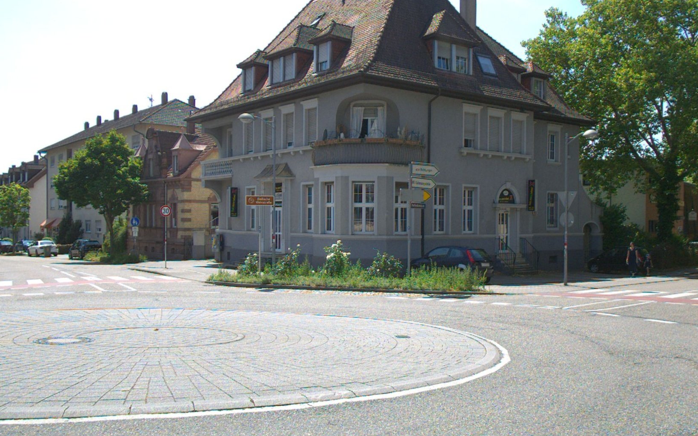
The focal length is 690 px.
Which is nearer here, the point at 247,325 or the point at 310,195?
the point at 247,325

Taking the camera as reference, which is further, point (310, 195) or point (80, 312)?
point (310, 195)

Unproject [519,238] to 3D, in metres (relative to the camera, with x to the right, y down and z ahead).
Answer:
(8.93, 1.04, 35.82)

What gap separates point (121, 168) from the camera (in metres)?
49.5

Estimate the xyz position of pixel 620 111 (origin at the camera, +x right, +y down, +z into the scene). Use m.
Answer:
(16.80, -6.31, 42.23)

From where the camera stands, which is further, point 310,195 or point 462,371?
point 310,195

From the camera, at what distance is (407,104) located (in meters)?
31.0

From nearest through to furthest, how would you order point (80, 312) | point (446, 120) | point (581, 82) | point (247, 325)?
point (247, 325) < point (80, 312) < point (446, 120) < point (581, 82)

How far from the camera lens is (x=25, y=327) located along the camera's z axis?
11204 millimetres

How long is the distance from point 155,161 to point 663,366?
4759cm

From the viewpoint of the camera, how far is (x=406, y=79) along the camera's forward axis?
99.0 feet

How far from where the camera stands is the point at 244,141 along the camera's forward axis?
125ft

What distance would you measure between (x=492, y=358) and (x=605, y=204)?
1515 inches

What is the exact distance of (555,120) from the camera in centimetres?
3998

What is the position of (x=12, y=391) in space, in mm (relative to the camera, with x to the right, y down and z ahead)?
(-2982, 1466, 6149)

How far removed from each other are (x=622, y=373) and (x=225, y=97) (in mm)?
36784

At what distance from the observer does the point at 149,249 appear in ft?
173

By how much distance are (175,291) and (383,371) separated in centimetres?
1409

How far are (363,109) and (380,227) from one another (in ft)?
18.2

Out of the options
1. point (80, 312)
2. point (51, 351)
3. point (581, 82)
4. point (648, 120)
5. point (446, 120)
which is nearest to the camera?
point (51, 351)

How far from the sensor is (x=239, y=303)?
17.1m

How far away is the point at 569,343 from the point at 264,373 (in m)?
5.29

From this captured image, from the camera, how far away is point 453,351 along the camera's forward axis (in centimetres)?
922
